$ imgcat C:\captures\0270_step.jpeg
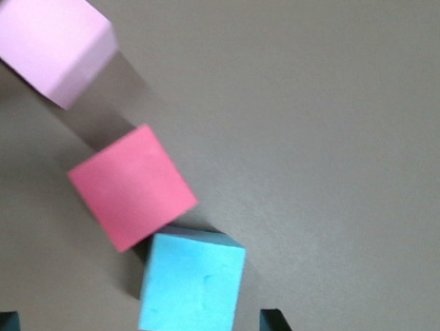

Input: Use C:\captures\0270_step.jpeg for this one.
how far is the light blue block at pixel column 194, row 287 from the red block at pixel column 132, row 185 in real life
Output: 75 mm
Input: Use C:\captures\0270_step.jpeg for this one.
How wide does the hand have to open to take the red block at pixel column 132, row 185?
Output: 59 mm
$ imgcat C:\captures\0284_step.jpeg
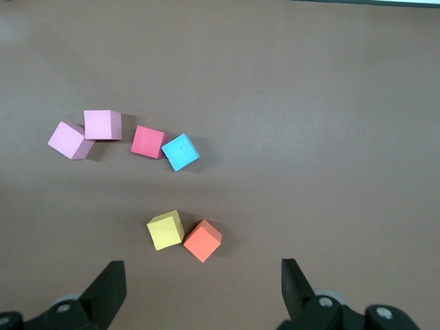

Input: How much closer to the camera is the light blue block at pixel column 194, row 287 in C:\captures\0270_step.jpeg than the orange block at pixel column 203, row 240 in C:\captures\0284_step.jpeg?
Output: 323 mm
